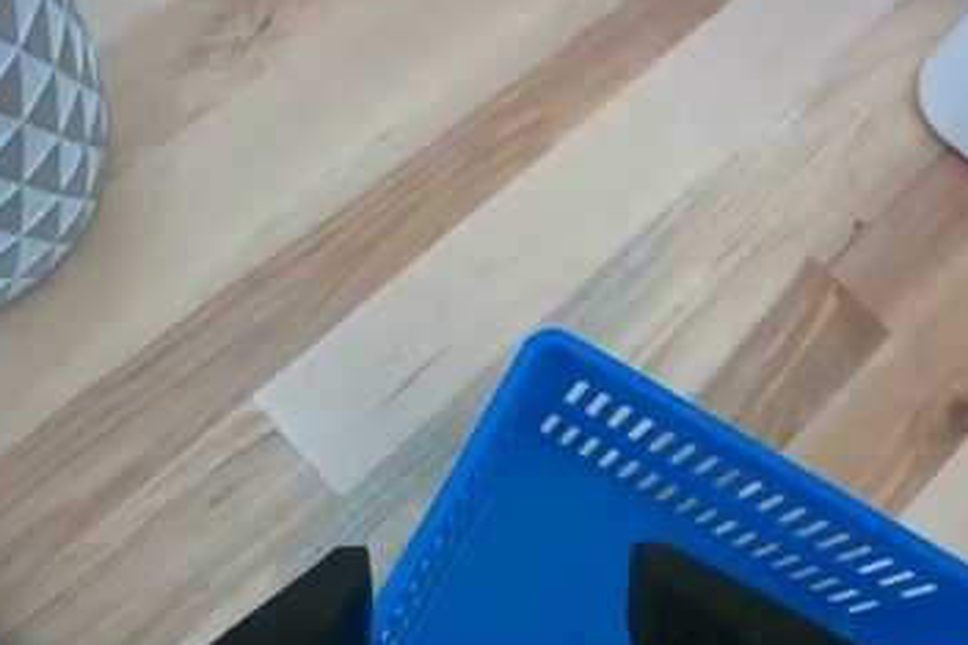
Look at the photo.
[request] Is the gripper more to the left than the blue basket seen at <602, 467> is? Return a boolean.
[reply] True
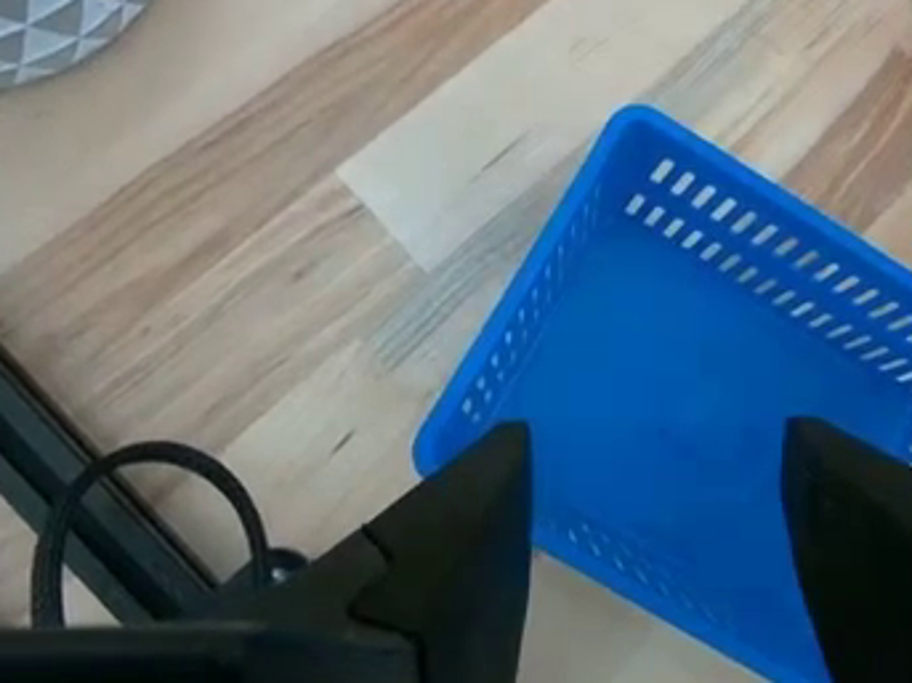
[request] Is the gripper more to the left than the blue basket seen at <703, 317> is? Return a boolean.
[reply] True
